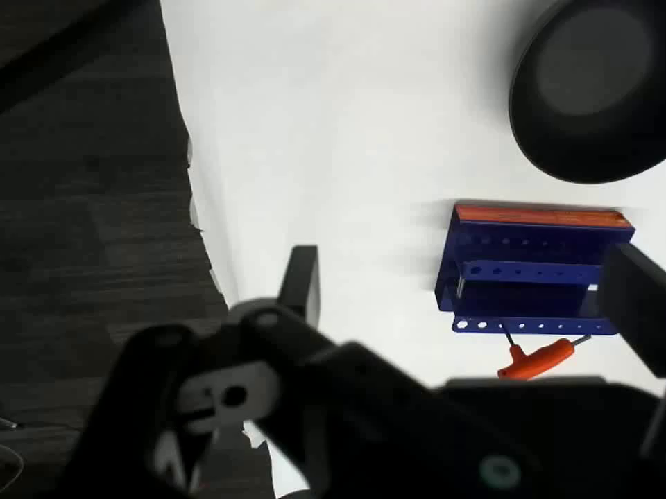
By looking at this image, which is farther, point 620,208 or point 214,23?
point 620,208

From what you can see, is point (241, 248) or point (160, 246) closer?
point (241, 248)

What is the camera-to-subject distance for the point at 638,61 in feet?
1.435

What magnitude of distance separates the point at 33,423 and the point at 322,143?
7.178ft

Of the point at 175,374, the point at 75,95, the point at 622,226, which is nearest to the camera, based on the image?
the point at 175,374

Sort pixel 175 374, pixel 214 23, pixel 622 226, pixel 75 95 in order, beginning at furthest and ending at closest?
pixel 75 95
pixel 622 226
pixel 214 23
pixel 175 374

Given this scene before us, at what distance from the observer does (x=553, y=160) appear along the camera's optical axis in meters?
0.447

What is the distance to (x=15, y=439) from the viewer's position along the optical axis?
2.209 m

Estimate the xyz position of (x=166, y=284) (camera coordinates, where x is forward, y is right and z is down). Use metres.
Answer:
(1.754, -0.551, 0.117)

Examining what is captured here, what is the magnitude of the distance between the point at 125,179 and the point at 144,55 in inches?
14.60

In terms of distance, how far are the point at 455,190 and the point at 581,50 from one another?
17.6 cm

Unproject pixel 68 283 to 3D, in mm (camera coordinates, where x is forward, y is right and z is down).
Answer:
(1758, -862, 111)

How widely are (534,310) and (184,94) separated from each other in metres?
0.436

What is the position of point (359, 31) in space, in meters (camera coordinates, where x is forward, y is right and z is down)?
(0.436, 0.023, -0.187)

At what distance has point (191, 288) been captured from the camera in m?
1.764

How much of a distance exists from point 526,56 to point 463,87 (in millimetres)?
68

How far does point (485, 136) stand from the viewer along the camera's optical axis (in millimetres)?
493

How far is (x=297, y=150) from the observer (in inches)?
19.87

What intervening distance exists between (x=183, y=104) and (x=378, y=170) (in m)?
0.193

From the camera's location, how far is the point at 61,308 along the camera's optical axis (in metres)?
1.821

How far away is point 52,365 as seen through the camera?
6.486ft

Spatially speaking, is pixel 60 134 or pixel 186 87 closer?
pixel 186 87

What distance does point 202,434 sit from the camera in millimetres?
108
